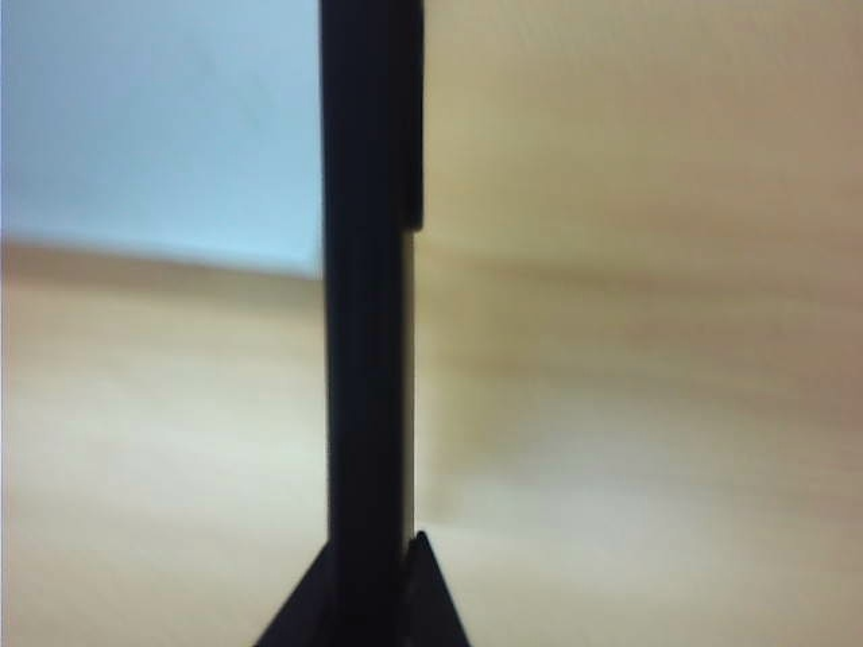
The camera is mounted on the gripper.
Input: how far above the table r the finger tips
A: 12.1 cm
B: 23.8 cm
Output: A
